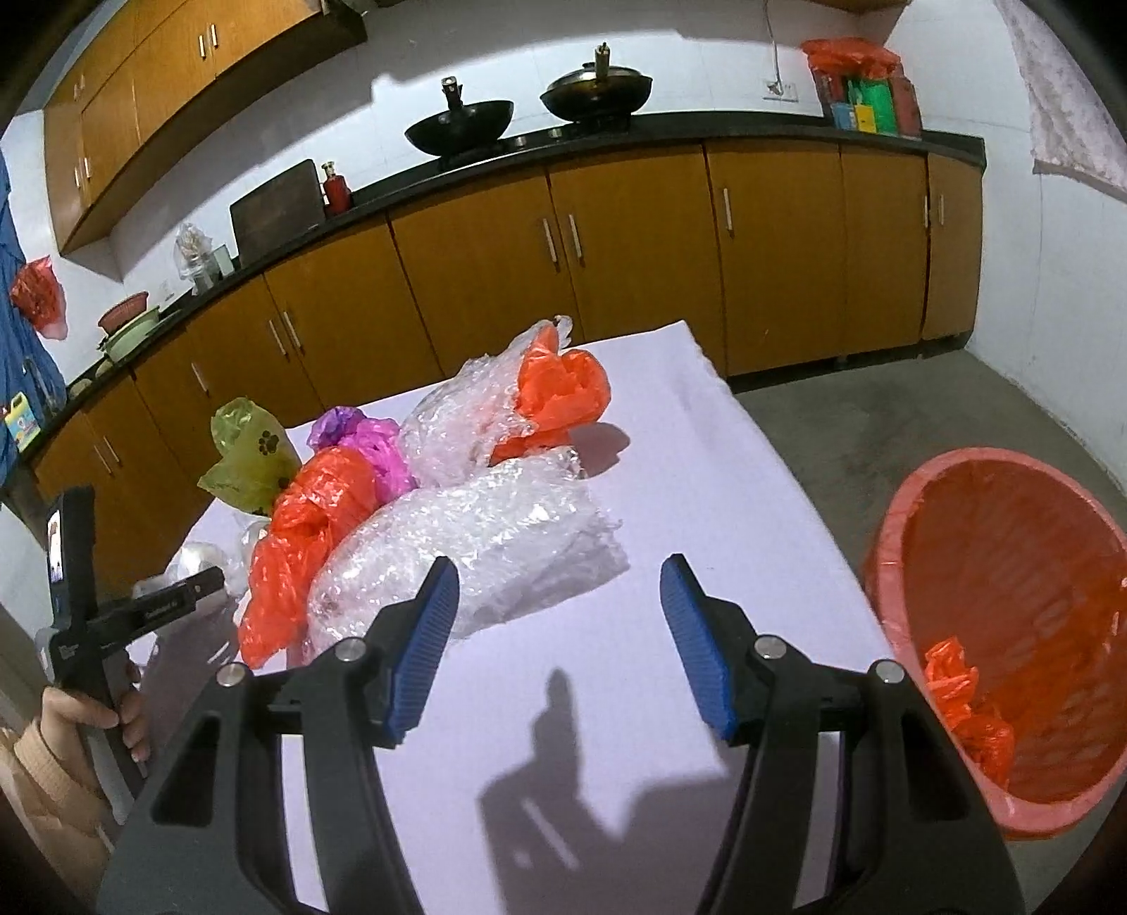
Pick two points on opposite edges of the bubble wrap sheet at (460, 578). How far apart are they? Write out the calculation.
Actual size ≈ 7.9 cm
Opposite edges: (431, 488), (477, 630)
Size in pixels = √((477 − 431)² + (630 − 488)²) = 149 px
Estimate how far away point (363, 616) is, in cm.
19.0
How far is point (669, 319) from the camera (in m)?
1.042
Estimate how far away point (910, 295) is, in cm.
97.5
